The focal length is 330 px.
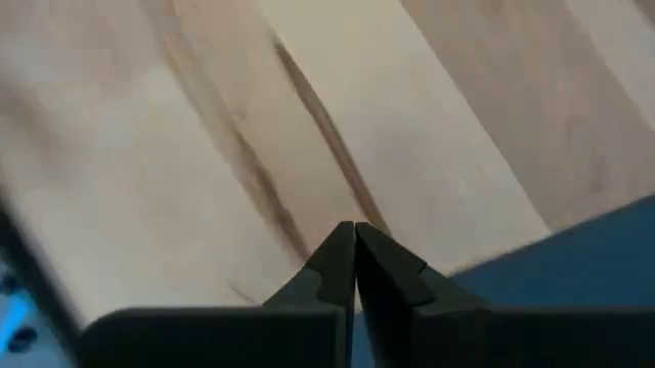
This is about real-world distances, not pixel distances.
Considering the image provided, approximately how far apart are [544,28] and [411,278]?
9.6cm

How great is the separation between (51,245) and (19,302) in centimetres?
2.9

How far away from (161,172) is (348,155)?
0.072 meters

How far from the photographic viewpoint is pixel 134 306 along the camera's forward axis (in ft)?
0.431

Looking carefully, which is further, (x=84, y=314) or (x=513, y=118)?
(x=84, y=314)

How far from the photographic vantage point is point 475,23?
10.9cm

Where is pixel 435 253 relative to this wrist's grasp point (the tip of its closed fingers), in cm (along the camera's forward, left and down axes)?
(0.7, -2.8, 0.5)

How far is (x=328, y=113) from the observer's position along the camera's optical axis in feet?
0.386

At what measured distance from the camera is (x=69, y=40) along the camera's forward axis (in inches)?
5.05

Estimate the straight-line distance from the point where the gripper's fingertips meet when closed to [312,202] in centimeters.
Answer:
2.2

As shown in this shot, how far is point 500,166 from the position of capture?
4.37 inches

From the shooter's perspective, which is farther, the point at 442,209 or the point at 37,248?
the point at 37,248

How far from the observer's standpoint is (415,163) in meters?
0.115

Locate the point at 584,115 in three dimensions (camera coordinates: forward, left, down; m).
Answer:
(0.107, -0.085, -0.023)

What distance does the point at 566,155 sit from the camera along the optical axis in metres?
0.109

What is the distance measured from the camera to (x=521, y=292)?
0.371 ft

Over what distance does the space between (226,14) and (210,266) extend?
93mm

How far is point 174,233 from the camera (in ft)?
0.421

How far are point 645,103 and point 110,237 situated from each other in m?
0.195

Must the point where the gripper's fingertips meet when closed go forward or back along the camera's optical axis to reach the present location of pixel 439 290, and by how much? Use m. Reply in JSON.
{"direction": "back", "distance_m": 0.046}

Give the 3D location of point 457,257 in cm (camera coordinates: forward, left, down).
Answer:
(11.5, -4.6, 2.5)

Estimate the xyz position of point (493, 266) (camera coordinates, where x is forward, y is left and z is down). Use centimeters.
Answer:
(11.4, -5.8, 2.8)

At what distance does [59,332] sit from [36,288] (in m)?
0.021

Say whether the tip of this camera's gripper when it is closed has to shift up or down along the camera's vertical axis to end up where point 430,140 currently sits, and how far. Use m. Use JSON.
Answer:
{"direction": "up", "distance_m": 0.034}
